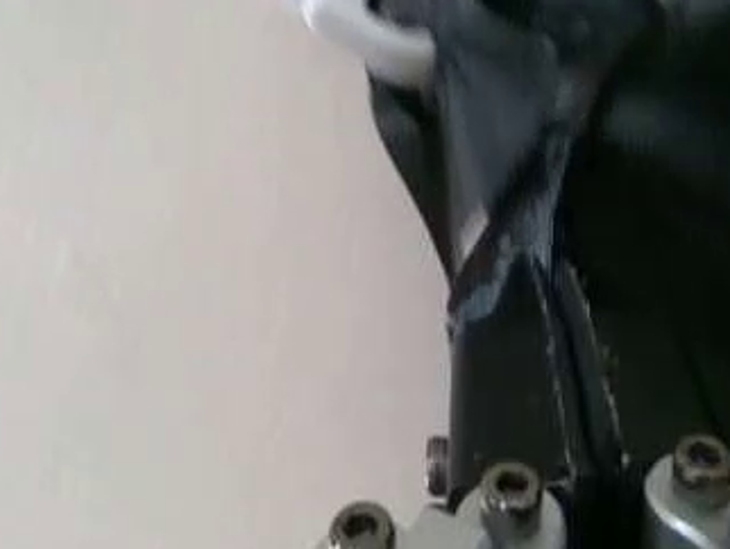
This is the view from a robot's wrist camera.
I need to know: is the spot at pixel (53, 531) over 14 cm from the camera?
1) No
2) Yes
2
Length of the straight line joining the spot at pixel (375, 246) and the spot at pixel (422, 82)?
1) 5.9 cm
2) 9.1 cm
1
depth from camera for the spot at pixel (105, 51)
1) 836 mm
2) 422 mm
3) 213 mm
3
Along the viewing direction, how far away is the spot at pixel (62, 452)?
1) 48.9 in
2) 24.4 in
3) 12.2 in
3
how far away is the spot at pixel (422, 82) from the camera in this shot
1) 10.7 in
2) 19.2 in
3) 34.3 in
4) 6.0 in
4
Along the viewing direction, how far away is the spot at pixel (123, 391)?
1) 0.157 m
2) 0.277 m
2
